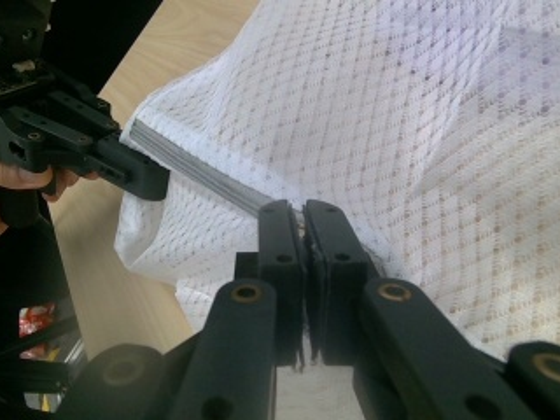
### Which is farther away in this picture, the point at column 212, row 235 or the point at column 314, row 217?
point at column 212, row 235

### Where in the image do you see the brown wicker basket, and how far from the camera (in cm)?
Not visible

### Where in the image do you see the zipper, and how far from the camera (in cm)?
column 200, row 172, 15.5cm

